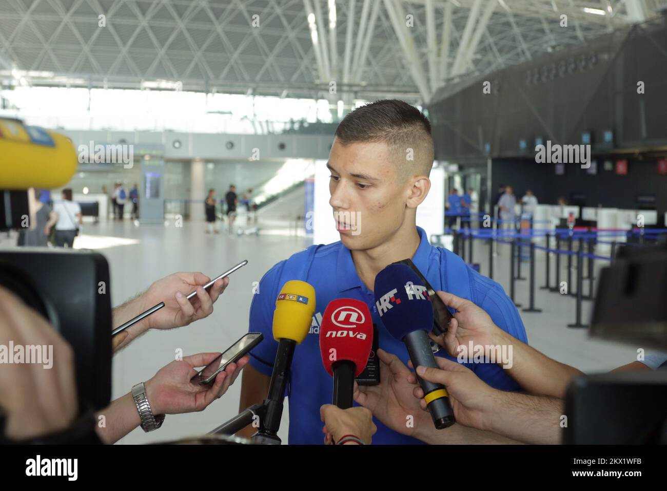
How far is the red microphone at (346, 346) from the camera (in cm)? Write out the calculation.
Edges: (348, 298), (340, 408)
True size parallel to the image plane ≈ 26.5 cm
Size in the image = √((348 − 340)² + (408 − 298)²) = 110 px
Focal length ≈ 670 px
Depth = focal length × true size ÷ size in the image = 670 × 26.5 ÷ 110 = 161.4 cm
